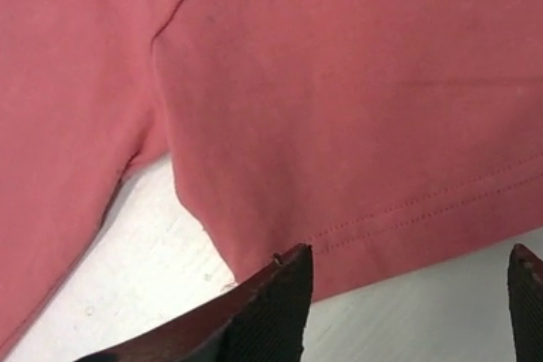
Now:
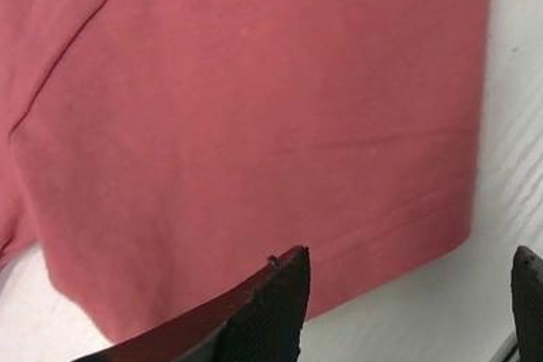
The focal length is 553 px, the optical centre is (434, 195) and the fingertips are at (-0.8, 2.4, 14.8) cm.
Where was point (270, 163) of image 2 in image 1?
[405, 96]
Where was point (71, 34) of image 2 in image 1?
out of view
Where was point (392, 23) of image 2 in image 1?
out of view
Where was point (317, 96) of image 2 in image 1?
[463, 28]
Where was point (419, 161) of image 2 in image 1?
out of view
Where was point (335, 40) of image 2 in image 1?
out of view
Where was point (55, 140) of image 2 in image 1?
[195, 51]
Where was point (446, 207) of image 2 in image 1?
out of view
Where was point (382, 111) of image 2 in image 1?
[535, 48]
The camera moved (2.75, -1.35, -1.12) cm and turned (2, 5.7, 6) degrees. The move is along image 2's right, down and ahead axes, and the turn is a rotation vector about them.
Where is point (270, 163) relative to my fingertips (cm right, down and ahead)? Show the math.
Match in image 1: (405, 96)
Lens distortion: small
Without the rotation = (405, 96) rotated by (-2, -5.7, -6) degrees = (340, 121)
Disparity in x = 340 - 270 = 70 px
Pixels from centre = 340 - 434 = -94 px
Depth = (focal length * move right - pixels from centre * move ahead) / disparity = (553 * 2.75 - (-94) * (-1.12)) / 70 = (1520.75 - 105.28) / 70 = 1415.47 / 70 = 20.2 cm
Right of the camera = (x - centre x) * depth / focal length = (270 - 434) * 20.2 / 553 = -6.0 cm
Down from the camera = (y - centre y) * depth / focal length = (163 - 195) * 20.2 / 553 = -1.2 cm
Offset = (right, down, depth) - fingertips = (-6.0, -1.2, 20.2) - (-0.8, 2.4, 14.8) = (-5.2, -3.6, 5.4) cm
Between the fingers? no
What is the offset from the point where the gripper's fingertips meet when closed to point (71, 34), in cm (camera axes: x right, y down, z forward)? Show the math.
Match in image 1: out of view, so can't triangulate
Depth: about 19.0 cm
Right of the camera: about -12.7 cm
Down from the camera: about -5.6 cm
Offset = (right, down, depth) - fingertips = (-12.7, -5.6, 19.0) - (-0.8, 2.4, 14.8) = (-11.9, -8.0, 4.2) cm
Between the fingers? no
